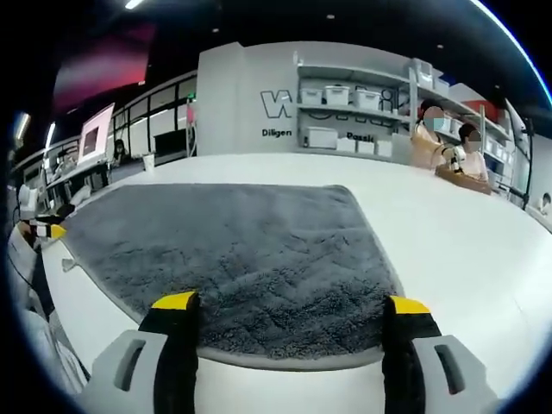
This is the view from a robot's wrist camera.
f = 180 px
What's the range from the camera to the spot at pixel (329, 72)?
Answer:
Around 1.837 m.
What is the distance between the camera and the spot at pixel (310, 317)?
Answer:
Estimated at 0.099 m.
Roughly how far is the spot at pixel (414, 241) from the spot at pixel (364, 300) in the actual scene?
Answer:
0.133 m or so.
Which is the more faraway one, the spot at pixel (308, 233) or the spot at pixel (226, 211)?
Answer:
The spot at pixel (226, 211) lies farther out.
